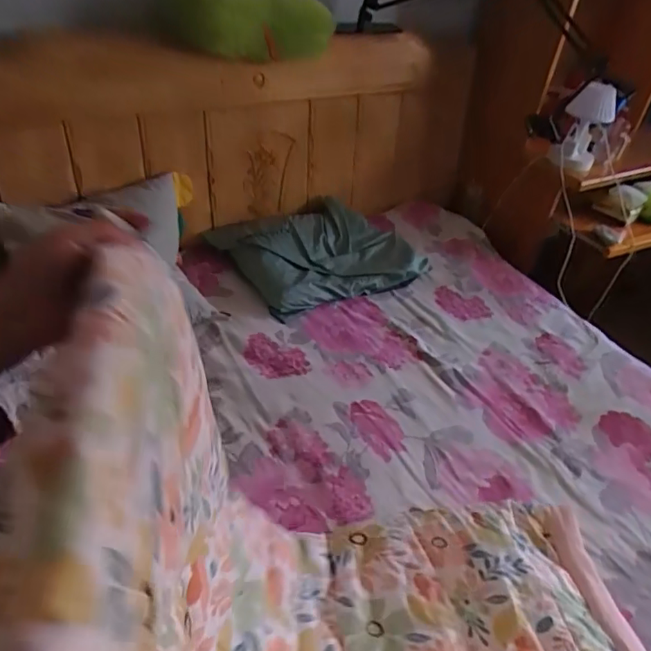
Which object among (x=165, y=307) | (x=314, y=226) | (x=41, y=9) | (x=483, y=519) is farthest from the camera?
(x=314, y=226)

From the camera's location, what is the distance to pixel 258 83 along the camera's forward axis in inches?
49.40

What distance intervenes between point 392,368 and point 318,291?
0.27m

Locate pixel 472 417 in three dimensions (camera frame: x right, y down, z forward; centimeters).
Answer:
(30.1, 18.9, 110.2)

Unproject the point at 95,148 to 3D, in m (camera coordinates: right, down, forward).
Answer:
(-0.520, -0.400, 1.217)

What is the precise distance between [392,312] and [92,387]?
116.3cm

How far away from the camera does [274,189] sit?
1.40 m

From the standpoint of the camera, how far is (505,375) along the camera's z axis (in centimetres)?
122.1

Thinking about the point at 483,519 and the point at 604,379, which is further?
the point at 604,379

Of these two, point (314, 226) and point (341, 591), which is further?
point (314, 226)

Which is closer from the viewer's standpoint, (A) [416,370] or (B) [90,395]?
(B) [90,395]

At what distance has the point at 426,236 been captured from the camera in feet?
5.37

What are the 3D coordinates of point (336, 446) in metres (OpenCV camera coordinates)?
(0.020, 0.228, 1.018)

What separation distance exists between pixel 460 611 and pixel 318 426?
1.332 ft

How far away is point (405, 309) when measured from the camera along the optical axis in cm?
140.2

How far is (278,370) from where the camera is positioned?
45.58 inches

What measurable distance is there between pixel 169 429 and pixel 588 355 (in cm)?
118.0

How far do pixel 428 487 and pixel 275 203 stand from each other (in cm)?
83.1

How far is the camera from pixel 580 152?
1.51m

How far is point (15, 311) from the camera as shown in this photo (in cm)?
39.3

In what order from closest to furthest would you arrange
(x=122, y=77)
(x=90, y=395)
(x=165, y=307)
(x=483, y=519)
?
1. (x=90, y=395)
2. (x=165, y=307)
3. (x=483, y=519)
4. (x=122, y=77)

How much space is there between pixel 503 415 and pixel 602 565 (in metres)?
0.33

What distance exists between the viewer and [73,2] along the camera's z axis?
0.96 metres
